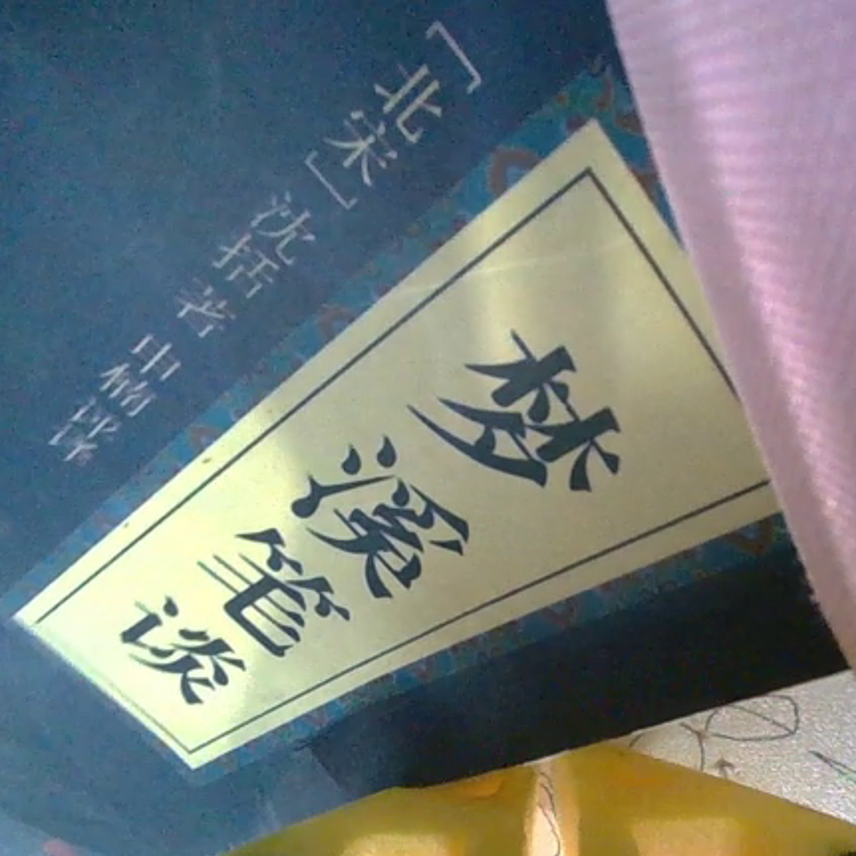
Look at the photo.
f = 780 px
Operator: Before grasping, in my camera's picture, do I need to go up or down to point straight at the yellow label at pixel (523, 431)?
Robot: up
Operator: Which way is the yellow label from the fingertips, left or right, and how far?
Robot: 0.3cm left
